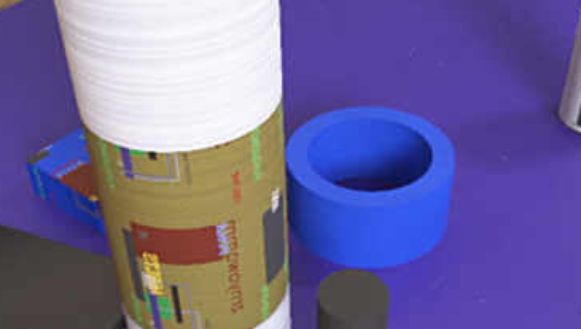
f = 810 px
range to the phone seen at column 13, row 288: 46.3 centimetres
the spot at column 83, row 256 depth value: 48.4 centimetres
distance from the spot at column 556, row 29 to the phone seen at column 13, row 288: 49.8 centimetres
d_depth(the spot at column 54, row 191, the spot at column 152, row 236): 17.7 centimetres
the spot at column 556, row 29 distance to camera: 71.1 centimetres
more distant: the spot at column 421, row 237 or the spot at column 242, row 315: the spot at column 421, row 237
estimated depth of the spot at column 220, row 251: 35.3 centimetres
